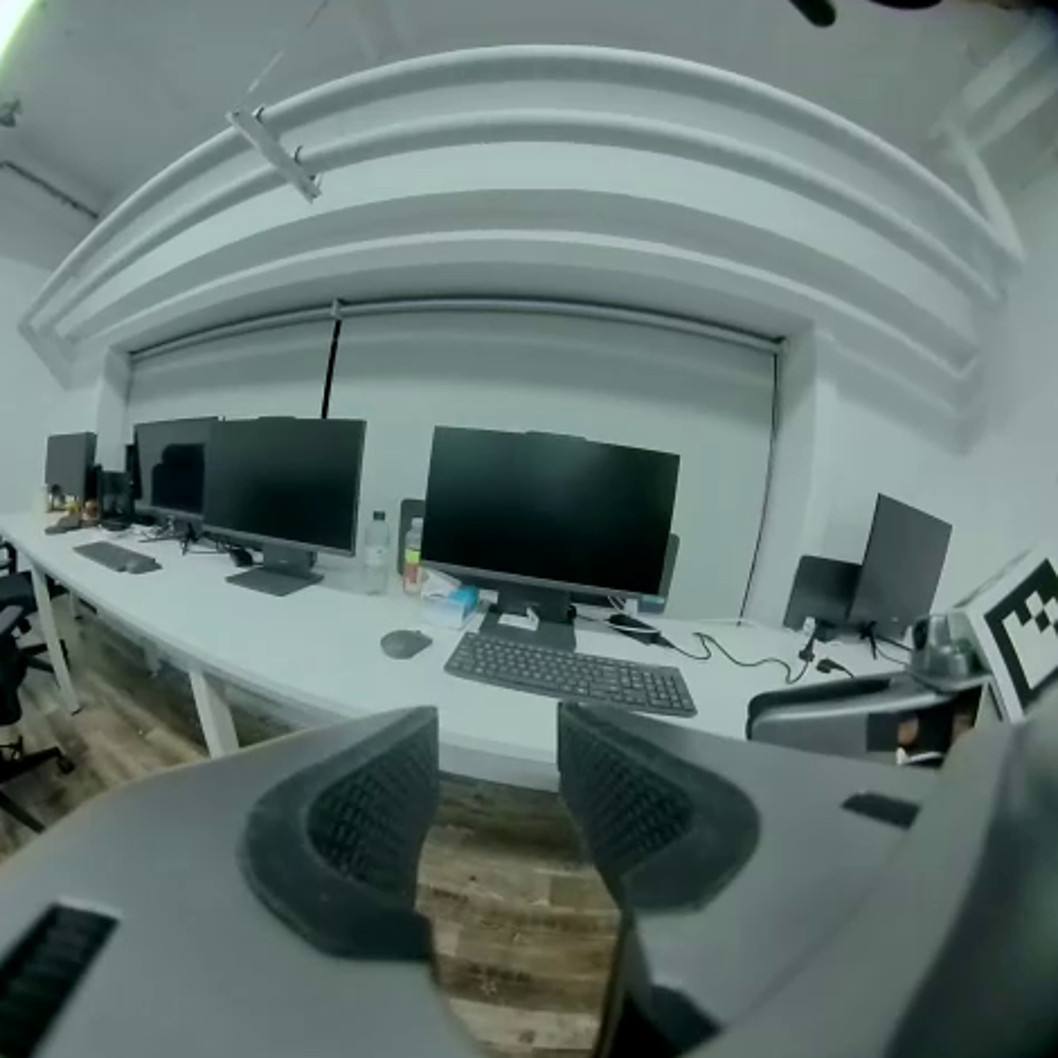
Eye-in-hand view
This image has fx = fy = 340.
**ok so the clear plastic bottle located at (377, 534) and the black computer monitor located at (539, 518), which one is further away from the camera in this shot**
the clear plastic bottle

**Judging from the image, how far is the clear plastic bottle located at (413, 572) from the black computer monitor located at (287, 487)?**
391 mm

